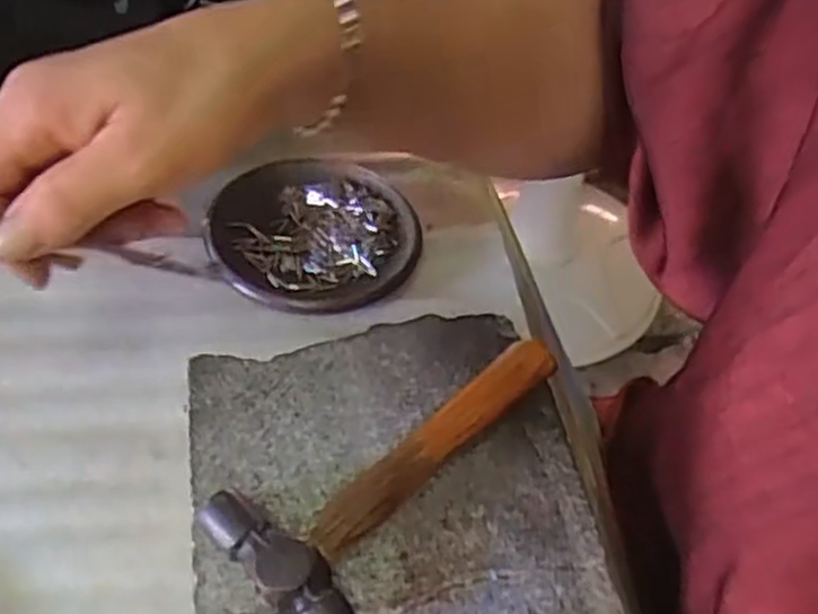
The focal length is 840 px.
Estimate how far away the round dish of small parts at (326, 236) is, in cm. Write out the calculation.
Edge pixels: (205, 236), (422, 236)
Actual size ≈ 11.9 cm
Apparent size = 422 − 205 = 217 px
Distance = focal length × actual size / apparent size = 840 × 11.9 / 217 = 46.1 cm
